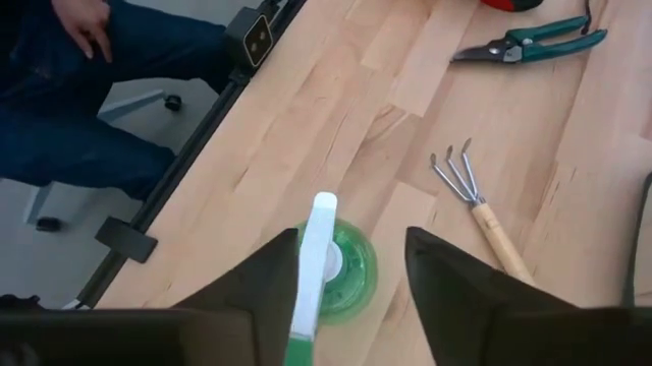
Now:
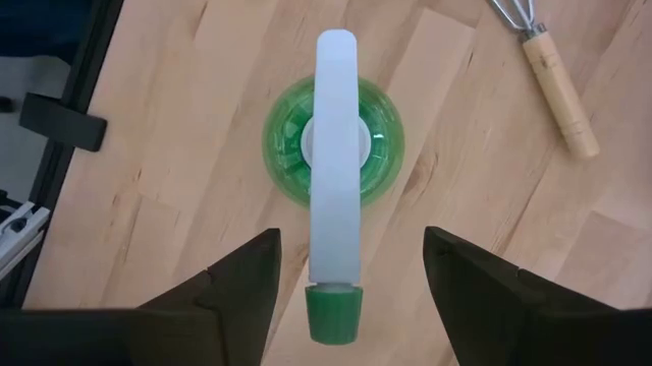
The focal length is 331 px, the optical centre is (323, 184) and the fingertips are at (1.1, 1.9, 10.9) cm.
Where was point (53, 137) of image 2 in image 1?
[115, 249]
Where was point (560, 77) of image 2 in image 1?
[501, 236]
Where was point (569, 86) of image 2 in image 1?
[509, 243]
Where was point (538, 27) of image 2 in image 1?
[480, 200]
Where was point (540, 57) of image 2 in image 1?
[483, 220]
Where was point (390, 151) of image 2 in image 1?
[366, 278]
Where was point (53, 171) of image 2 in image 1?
[104, 275]
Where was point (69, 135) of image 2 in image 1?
[127, 248]
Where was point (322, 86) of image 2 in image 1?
[311, 227]
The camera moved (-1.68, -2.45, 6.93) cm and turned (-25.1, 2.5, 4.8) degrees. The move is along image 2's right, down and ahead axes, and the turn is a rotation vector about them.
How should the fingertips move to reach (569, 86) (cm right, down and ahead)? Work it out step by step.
Match in image 1: (509, 243)
Lens distortion: small
Corrected for the turn = (509, 243) rotated by (25.1, -2.5, -4.8) degrees = (493, 80)
Shift in x = 493 − 569 = -76 px
Pixels from centre = 493 − 323 = 170 px
Depth = (focal length × move right − pixels from centre × move ahead) / shift = (331 × (-1.68) − 170 × 6.93) / (-76) = (-556.08 − 1178.1) / (-76) = -1734.18 / (-76) = 22.8 cm
Right of the camera ≈ 17.2 cm
Down from the camera ≈ -6.9 cm
From the fingertips = (right, down, depth) − fingertips = (17.2, -6.9, 22.8) − (1.1, 1.9, 10.9) = (16.1, -8.8, 11.9) cm
Would closing now pinch that exact spot? no
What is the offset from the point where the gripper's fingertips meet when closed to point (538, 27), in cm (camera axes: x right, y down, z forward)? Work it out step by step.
Match in image 1: (480, 200)
Lens distortion: small
Corrected for the turn = (480, 200) rotated by (25.1, -2.5, -4.8) degrees = (470, 35)
Shift in x = 470 − 538 = -68 px
Pixels from centre = 470 − 323 = 147 px
Depth = (focal length × move right − pixels from centre × move ahead) / shift = (331 × (-1.68) − 147 × 6.93) / (-68) = (-556.08 − 1018.71) / (-68) = -1574.79 / (-68) = 23.2 cm
Right of the camera ≈ 15.3 cm
Down from the camera ≈ -11.2 cm
From the fingertips = (right, down, depth) − fingertips = (15.3, -11.2, 23.2) − (1.1, 1.9, 10.9) = (14.2, -13.1, 12.3) cm
Would closing now pinch that exact spot? no
